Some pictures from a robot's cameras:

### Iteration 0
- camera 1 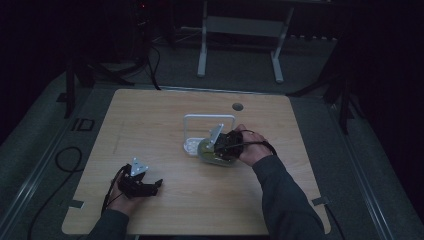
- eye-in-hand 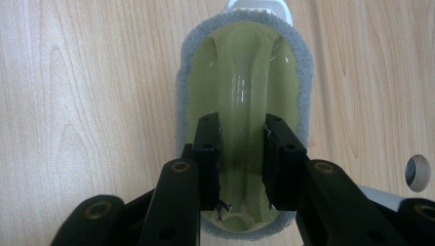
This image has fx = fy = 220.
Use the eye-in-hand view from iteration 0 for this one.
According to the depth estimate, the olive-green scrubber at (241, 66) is 4 inches from the camera.

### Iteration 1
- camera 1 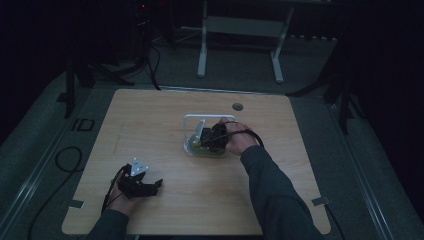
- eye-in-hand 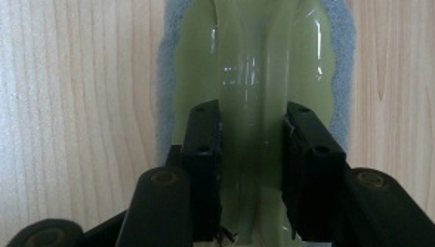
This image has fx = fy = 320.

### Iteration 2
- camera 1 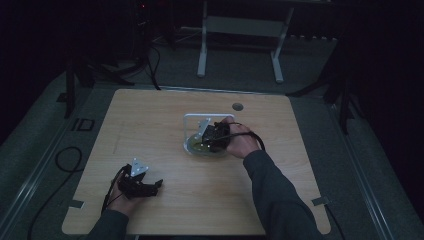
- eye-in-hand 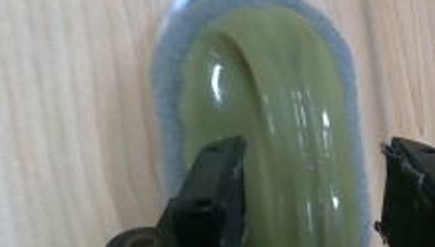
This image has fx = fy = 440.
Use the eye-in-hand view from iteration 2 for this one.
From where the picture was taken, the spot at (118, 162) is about 7 inches away.
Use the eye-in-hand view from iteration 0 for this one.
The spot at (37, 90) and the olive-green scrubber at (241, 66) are 6 inches apart.
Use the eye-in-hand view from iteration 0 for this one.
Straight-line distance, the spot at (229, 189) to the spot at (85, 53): 6 inches.
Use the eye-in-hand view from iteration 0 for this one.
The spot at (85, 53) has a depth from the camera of 7 inches.
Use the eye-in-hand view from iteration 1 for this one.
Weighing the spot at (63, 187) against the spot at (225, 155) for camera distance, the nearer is the spot at (225, 155).
